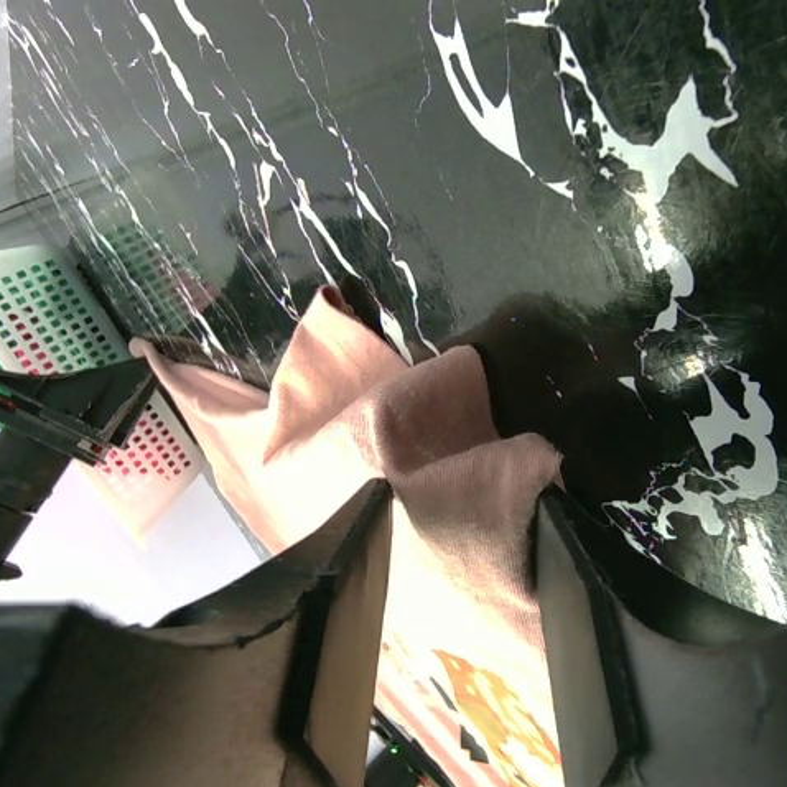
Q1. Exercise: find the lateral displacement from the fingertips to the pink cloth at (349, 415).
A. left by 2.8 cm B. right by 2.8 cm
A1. A. left by 2.8 cm

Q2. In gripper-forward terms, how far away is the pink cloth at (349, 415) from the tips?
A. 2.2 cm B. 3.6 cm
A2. A. 2.2 cm

